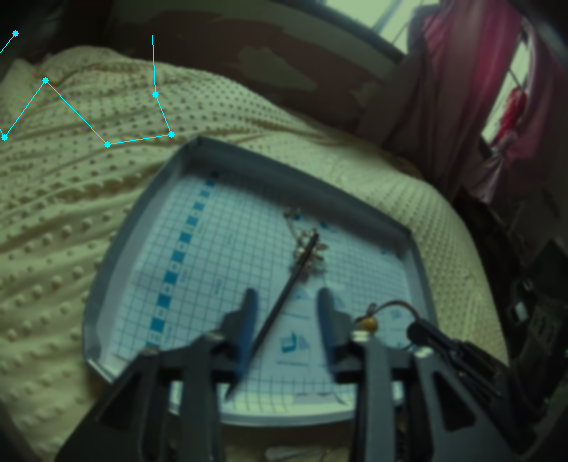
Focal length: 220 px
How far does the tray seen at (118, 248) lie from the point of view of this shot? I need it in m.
0.121 meters.
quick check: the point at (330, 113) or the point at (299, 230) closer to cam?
The point at (299, 230).
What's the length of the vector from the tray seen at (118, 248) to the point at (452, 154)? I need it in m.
1.184 meters.
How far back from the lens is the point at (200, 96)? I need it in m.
0.292 meters.
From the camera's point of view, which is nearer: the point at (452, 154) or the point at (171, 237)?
The point at (171, 237).
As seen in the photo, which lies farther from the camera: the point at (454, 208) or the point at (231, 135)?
The point at (454, 208).
